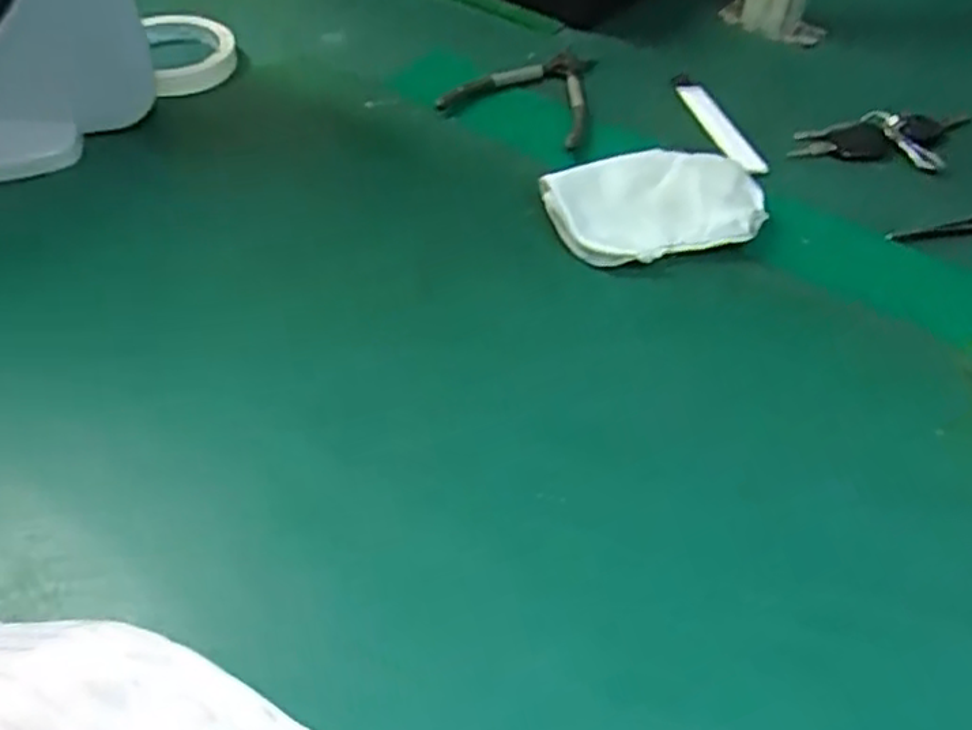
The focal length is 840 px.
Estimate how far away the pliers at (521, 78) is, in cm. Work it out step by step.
Edge pixels: (435, 100), (582, 144)
Physical span across the line of sight ≈ 11.5 cm
Span in pixels = √((582 - 435)² + (144 - 100)²) = 153 px
Distance = focal length × physical span / span in pixels = 840 × 11.5 / 153 = 63.1 cm
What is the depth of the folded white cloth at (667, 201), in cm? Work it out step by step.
Edge pixels: (555, 231), (762, 188)
Physical span across the line of sight ≈ 13.2 cm
Span in pixels = √((762 - 555)² + (231 - 188)²) = 211 px
Distance = focal length × physical span / span in pixels = 840 × 13.2 / 211 = 52.5 cm
